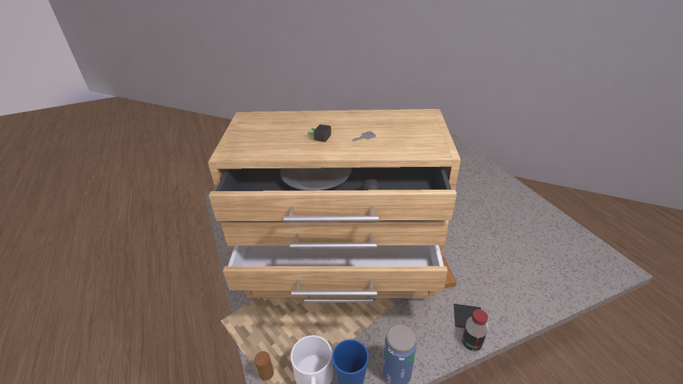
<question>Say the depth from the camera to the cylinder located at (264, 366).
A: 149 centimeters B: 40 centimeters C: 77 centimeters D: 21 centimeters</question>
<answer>C</answer>
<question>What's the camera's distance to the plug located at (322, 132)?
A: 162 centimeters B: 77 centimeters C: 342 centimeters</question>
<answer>B</answer>
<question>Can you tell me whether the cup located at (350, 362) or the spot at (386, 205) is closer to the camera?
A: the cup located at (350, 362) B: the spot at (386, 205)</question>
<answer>B</answer>
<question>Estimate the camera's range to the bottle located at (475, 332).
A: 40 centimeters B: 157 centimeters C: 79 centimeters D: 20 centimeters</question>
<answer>C</answer>
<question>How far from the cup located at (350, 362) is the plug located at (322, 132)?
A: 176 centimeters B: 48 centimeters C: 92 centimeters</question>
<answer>B</answer>
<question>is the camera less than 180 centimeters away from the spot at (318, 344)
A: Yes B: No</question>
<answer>A</answer>
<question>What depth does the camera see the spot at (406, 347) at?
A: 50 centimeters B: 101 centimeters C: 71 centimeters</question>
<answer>C</answer>
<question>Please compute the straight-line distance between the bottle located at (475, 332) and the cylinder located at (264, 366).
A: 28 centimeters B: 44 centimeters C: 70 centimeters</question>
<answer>B</answer>
